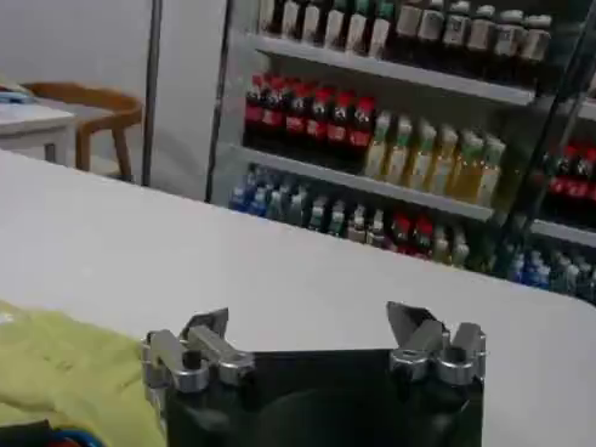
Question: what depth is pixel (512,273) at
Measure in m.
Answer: 1.269 m

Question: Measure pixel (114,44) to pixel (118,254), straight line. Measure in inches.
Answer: 74.6 in

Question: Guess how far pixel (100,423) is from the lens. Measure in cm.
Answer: 26.4 cm

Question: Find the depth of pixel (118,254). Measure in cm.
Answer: 47.2 cm

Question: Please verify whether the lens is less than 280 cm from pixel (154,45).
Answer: yes

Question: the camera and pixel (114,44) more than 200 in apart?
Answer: no

